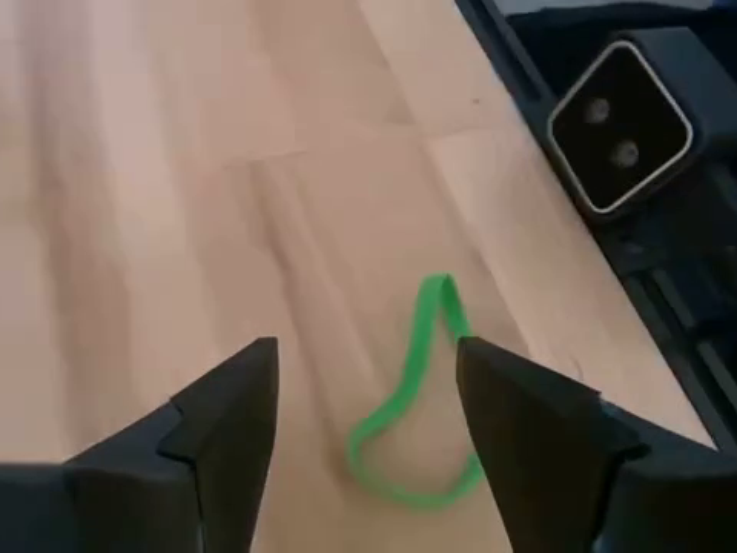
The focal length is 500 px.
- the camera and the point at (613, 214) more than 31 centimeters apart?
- nope
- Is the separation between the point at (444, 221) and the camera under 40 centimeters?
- yep
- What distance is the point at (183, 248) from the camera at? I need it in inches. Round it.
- Looks like 6 inches.
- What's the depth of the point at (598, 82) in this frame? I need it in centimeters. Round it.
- Approximately 17 centimeters.
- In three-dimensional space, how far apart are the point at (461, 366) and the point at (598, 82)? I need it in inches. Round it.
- 5 inches
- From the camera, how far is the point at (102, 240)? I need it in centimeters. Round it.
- That's 16 centimeters.
